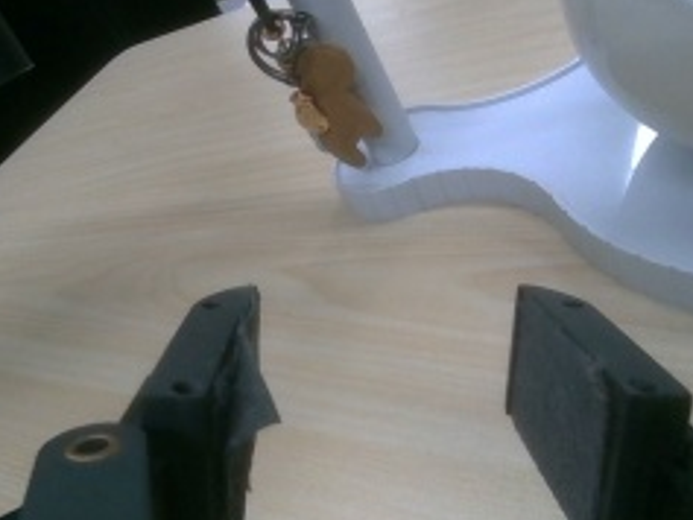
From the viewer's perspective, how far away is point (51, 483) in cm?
6.1

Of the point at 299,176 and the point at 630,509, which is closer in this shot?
the point at 630,509

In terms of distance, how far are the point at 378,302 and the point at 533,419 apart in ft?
0.43

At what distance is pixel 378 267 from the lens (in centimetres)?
24.0

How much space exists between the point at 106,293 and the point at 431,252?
0.18 meters

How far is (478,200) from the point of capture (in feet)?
0.79

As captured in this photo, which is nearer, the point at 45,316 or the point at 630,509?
the point at 630,509

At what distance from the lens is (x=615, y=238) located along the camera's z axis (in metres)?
0.18

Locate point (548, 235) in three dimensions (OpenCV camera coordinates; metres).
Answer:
(0.067, -0.008, 0.213)

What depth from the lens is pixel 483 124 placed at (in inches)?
9.92

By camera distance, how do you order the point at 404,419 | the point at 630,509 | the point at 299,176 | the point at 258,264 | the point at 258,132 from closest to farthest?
1. the point at 630,509
2. the point at 404,419
3. the point at 258,264
4. the point at 299,176
5. the point at 258,132

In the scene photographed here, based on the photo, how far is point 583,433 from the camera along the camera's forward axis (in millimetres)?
79

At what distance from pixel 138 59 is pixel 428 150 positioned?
18.48 inches

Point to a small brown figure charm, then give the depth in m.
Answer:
(334, 103), 0.242 m

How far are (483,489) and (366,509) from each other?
0.106 ft

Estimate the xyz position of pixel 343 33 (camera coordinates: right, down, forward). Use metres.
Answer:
(-0.001, -0.081, 0.231)

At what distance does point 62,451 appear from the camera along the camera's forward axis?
6.6 cm

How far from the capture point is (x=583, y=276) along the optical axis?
0.19 metres

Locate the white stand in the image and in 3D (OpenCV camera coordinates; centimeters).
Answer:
(644, 232), at (8.2, -0.7, 17.6)
